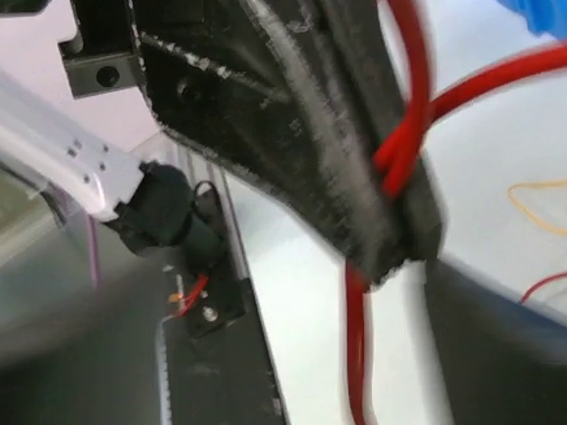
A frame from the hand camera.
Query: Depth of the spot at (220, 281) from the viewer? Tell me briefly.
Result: 0.569 meters, roughly.
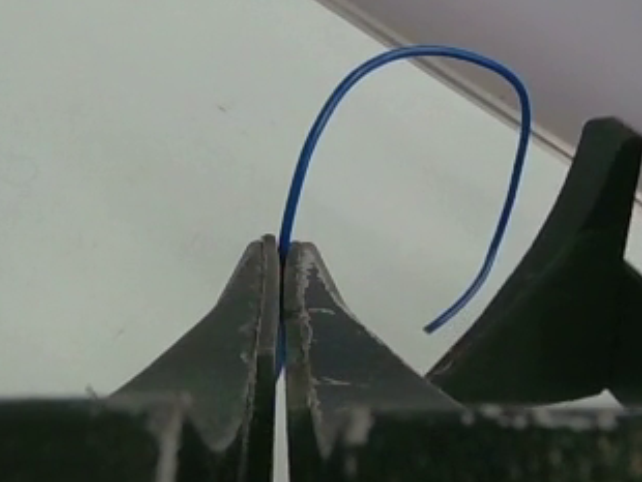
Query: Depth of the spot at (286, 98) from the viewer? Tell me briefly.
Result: 0.695 meters, roughly.
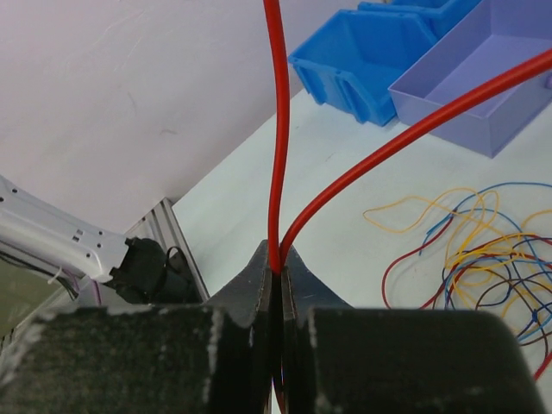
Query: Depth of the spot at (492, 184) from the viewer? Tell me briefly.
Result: 0.414 meters, roughly.
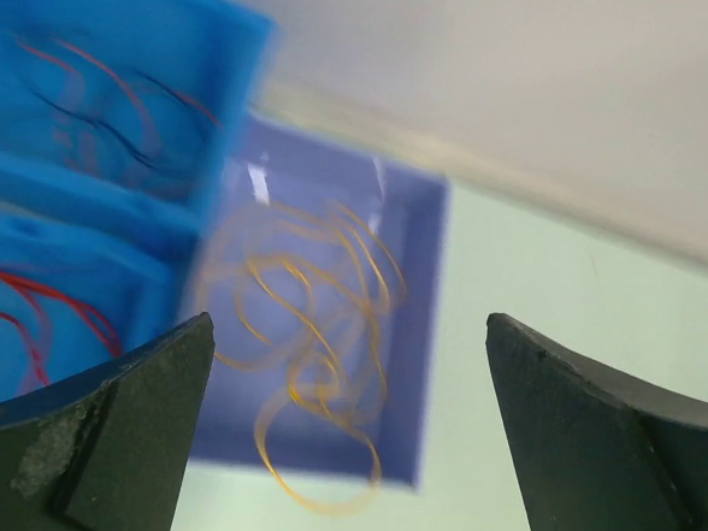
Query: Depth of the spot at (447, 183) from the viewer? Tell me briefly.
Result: 0.363 meters, roughly.
